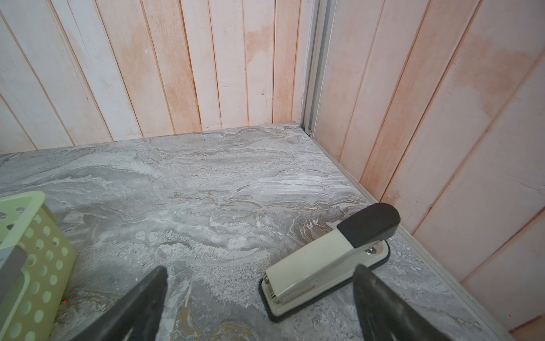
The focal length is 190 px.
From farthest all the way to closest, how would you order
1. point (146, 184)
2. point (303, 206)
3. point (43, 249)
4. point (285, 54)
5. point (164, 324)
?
point (285, 54), point (146, 184), point (303, 206), point (43, 249), point (164, 324)

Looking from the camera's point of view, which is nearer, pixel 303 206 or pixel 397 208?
pixel 303 206

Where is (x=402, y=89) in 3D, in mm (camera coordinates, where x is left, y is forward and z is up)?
(-211, 283, 108)

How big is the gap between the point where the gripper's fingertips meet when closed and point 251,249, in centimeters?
14.0

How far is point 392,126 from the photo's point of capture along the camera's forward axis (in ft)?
1.004

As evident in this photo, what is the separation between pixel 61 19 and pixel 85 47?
0.044m

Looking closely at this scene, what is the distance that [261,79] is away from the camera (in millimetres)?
457

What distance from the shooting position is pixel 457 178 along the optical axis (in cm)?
23.3

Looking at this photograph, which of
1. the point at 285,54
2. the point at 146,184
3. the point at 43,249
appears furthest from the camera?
the point at 285,54

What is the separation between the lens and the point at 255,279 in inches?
7.91

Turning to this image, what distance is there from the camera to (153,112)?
0.435 meters

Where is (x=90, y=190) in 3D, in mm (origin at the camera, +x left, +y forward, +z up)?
(272, 306, -35)

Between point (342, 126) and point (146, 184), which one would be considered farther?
point (342, 126)

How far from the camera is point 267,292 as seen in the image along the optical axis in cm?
18.2

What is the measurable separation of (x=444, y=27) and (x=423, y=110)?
9.0 cm

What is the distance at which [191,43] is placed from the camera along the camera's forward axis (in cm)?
39.1

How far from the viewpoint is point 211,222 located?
25.6 centimetres

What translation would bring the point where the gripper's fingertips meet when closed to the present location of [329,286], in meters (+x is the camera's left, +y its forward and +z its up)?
(-0.070, 0.093, -0.059)

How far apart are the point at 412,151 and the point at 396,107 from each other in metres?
0.068

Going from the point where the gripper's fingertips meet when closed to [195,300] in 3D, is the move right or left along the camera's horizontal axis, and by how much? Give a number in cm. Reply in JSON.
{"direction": "left", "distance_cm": 6.2}

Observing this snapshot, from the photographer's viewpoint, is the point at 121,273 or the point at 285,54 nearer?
the point at 121,273

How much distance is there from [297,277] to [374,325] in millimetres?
91

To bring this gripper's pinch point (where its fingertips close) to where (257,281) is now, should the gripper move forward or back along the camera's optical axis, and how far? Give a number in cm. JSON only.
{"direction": "forward", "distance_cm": 10.4}

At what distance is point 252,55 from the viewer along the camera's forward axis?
428 mm

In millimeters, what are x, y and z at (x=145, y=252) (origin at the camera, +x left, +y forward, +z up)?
(134, 224, -94)

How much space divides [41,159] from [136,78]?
237 millimetres

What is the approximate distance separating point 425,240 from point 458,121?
6.34 inches
